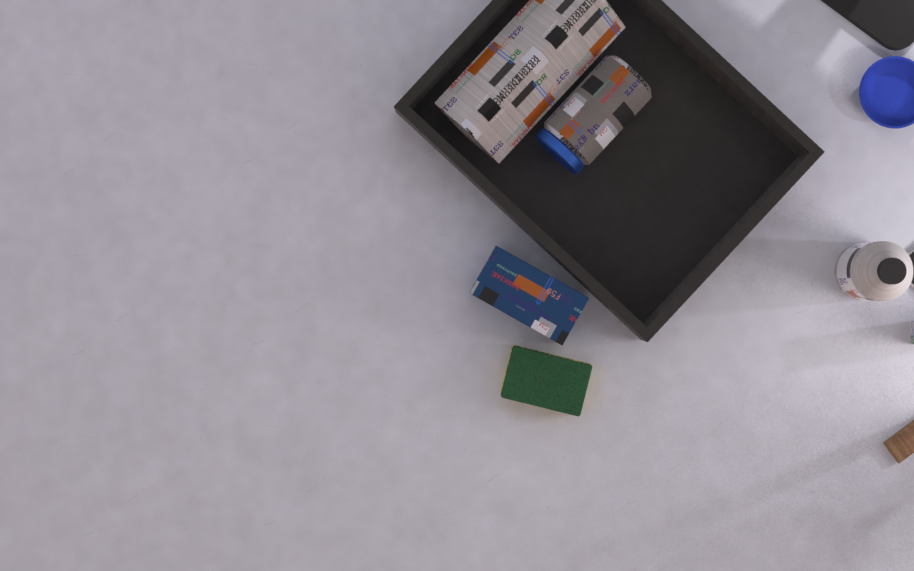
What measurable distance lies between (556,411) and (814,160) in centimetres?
42.3

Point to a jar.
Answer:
(594,113)

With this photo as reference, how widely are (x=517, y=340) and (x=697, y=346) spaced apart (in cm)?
21.6

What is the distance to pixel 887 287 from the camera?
6.593 feet

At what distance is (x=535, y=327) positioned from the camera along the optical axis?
6.759 feet

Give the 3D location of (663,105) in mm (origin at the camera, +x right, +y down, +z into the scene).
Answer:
(247, -214, 2131)

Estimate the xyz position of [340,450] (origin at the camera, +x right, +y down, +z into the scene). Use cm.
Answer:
(-13.9, 19.8, 213.6)

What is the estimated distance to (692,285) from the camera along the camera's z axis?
2060 mm

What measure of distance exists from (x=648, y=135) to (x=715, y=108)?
0.085 metres

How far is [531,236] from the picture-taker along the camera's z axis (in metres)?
2.100

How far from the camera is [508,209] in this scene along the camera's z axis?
81.08 inches

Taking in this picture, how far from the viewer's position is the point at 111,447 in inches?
84.12

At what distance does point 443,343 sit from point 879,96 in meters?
0.597

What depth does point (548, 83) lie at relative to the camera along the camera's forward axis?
2061 millimetres

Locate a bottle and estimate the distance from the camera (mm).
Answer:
(874, 271), 2005 mm

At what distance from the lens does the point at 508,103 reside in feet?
6.694
